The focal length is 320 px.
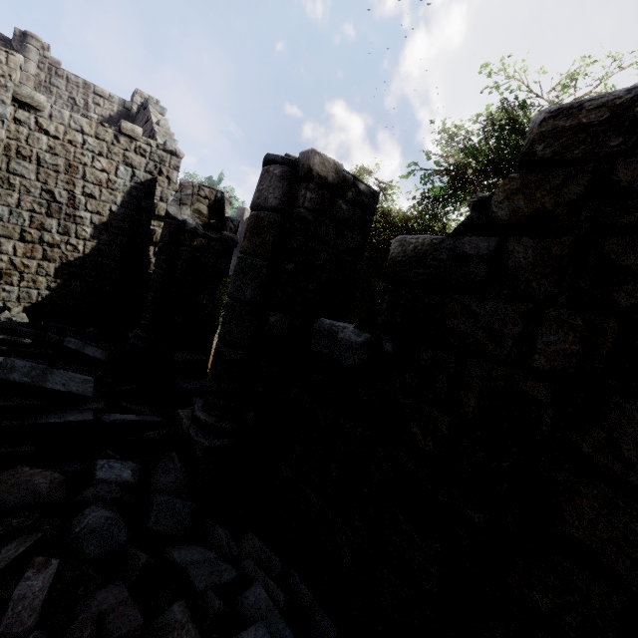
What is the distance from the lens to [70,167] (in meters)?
10.2

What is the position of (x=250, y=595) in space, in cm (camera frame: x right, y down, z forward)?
(-59, 238, 275)

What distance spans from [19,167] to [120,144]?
2939 millimetres

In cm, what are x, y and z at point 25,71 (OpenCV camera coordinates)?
(-1393, -1175, 1513)

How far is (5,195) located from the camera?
9.49 meters

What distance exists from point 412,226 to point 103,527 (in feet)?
22.1

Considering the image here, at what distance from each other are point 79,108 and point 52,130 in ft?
33.0

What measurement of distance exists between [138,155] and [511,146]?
477 inches

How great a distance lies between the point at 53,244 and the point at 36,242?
0.41m

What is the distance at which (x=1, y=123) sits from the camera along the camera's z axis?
351 inches

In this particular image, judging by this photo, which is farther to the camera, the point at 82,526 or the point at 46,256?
the point at 46,256

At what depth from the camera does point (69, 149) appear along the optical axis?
10.1 metres

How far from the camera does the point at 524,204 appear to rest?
7.47 ft

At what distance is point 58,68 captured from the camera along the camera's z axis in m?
16.1

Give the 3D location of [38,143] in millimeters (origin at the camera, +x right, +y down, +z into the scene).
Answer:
(-8515, -5339, 9680)

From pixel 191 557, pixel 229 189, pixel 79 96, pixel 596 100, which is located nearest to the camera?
pixel 596 100

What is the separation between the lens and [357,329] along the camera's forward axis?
10.8ft

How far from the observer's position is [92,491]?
11.5 ft

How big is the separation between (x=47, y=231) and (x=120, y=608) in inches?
462

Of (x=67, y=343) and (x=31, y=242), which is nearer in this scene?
(x=67, y=343)

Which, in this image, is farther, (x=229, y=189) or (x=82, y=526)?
(x=229, y=189)

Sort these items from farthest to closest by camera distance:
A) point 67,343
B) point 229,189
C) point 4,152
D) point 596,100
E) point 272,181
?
point 229,189 → point 4,152 → point 67,343 → point 272,181 → point 596,100

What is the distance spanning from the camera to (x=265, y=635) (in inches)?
93.3
